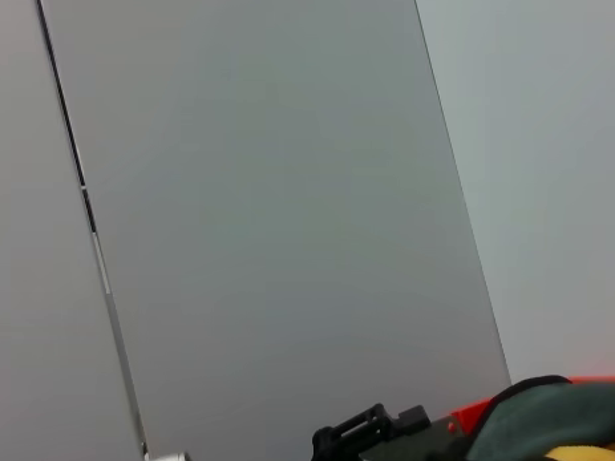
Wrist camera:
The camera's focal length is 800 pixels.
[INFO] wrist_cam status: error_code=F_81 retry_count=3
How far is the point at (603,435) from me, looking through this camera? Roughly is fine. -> around 21 in
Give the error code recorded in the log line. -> The error code is F_81.
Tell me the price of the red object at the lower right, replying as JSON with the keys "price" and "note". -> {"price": null, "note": "The photo doesn't show what it cost, so I can't tell."}
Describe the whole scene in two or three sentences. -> Most of the view is filled by plain pale grey panels that lean to one side, with a dark and silvery seam running down the left. Along the bottom edge there are black parts that look mechanical, next to something bright red. In the lower right corner are a dark grey-green rounded shape and a bit of something yellow.
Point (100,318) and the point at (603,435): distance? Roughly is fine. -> around 18 in
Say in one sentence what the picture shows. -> It shows large, plain grey panels at a tilt, with a few black, red, dark green and yellow items partly visible along the bottom right.
